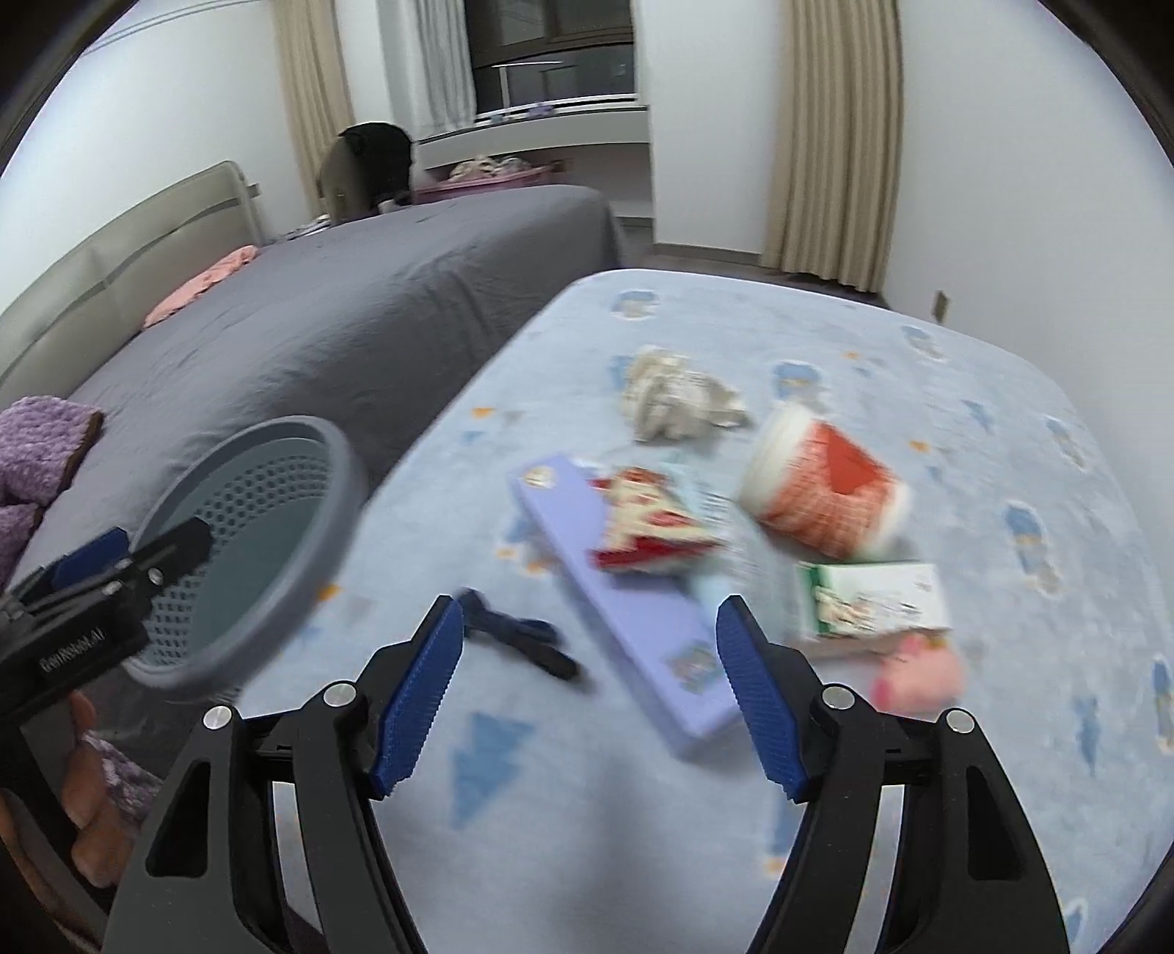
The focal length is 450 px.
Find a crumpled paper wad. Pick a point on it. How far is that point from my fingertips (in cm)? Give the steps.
Where the fingertips would meet: pixel (593, 625), depth ≈ 12.9 cm
Crumpled paper wad: pixel (676, 393), depth ≈ 27.0 cm
Forward = object depth − fingertip depth = 27.0 − 12.9 = 14.1 cm
Right of the fingertips ≈ 5.2 cm
Down from the fingertips ≈ -10.3 cm
Straight-line distance = √(forward² + right² + down²) = √(14.1² + 5.2² + (-10.3)²) = 18.2 cm
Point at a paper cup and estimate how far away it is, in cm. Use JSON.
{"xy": [822, 492], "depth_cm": 19.3}
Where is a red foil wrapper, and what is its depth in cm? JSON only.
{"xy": [646, 522], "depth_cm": 16.9}
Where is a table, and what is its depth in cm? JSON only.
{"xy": [661, 845], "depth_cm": 13.9}
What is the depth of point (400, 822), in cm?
14.6
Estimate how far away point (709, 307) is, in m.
0.447
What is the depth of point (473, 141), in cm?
186.1
